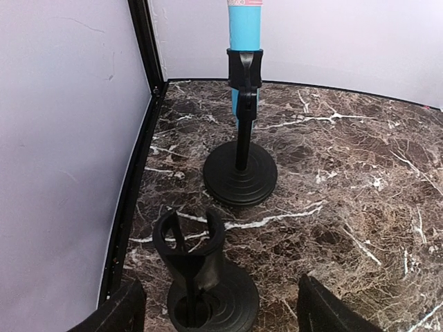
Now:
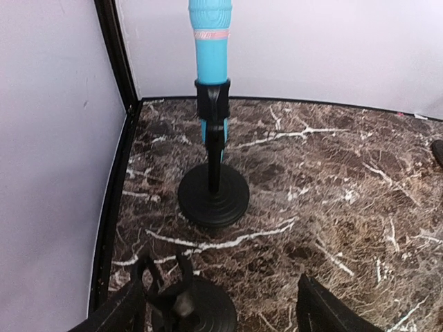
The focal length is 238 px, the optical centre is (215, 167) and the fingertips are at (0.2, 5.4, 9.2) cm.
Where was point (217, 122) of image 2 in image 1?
[250, 89]
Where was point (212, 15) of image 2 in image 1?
out of view
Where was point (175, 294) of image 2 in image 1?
[204, 254]
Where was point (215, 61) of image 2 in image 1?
[249, 28]
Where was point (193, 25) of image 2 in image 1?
out of view
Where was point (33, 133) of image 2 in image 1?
[57, 98]
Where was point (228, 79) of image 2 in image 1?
[260, 49]
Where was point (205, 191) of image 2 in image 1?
[232, 168]
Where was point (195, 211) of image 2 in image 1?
[221, 188]
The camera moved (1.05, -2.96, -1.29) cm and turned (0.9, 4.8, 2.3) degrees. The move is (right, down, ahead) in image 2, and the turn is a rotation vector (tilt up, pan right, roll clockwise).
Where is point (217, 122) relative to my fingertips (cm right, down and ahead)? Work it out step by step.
Match in image 1: (250, 89)
Lens distortion: too large to triangulate
Estimated depth ≈ 25.1 cm
Right of the camera = (x − centre x) × depth / focal length = (217 − 215) × 25.1 / 238 = 0.2 cm
Down from the camera = (y − centre y) × depth / focal length = (122 − 167) × 25.1 / 238 = -4.7 cm
Offset = (right, down, depth) − fingertips = (0.2, -4.7, 25.1) − (0.2, 5.4, 9.2) = (0.0, -10.1, 15.9) cm
Between the fingers? no
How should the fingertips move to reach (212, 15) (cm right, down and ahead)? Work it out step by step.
Match in image 1: out of view, so can't triangulate
Estimated depth ≈ 19.7 cm
Right of the camera ≈ -0.3 cm
Down from the camera ≈ -14.6 cm
Offset = (right, down, depth) − fingertips = (-0.3, -14.6, 19.7) − (0.2, 5.4, 9.2) = (-0.5, -20.0, 10.5) cm
Between the fingers? no
